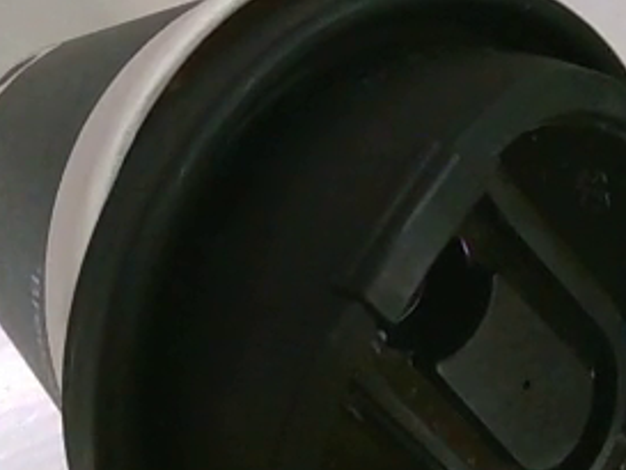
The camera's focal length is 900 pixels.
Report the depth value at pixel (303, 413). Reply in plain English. I'd estimate 7.7 cm.
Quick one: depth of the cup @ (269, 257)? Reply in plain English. I'd say 8.3 cm.
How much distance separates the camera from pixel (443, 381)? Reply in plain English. 9.1 cm from the camera.
